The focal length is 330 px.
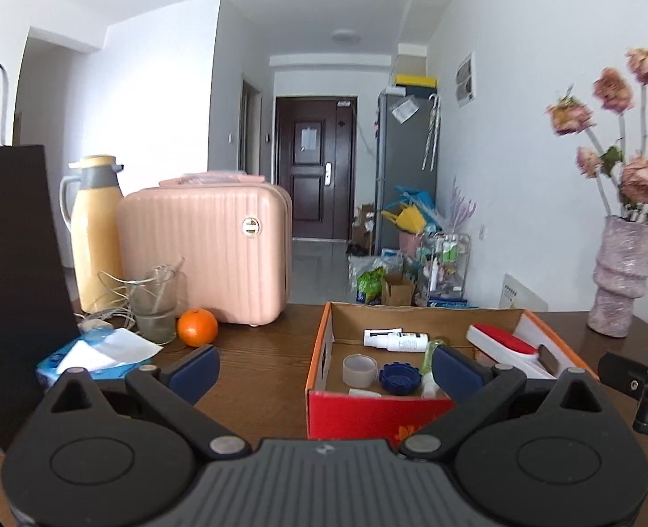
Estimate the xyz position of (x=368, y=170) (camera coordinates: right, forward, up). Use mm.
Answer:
(628, 4612, 1323)

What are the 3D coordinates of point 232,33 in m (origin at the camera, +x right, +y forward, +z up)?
(-0.899, 2.617, 2.250)

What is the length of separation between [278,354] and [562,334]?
0.54m

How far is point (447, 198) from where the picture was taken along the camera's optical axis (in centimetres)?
258.3

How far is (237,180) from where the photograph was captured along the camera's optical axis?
562 millimetres

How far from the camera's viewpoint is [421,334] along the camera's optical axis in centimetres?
48.8

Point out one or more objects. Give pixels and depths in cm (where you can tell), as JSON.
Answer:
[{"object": "blue cap", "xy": [399, 377], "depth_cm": 41.2}, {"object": "pink case", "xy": [208, 263], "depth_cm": 51.9}, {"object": "red-and-white lint brush", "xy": [505, 347], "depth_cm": 34.6}, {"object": "open cardboard box", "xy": [324, 347]}, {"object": "black bag", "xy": [11, 280]}, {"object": "glass", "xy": [156, 301]}]

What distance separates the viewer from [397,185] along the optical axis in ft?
9.13

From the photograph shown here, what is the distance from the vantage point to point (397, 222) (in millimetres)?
2778

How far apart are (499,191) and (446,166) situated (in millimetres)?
1098

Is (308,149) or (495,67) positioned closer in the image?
(495,67)

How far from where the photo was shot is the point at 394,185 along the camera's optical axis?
2988 millimetres

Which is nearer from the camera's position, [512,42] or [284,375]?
[284,375]

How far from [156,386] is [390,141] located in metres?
3.12

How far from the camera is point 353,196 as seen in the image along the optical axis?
15.513ft

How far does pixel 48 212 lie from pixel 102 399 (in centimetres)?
45.4

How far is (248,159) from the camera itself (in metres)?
3.93

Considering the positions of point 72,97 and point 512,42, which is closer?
point 512,42
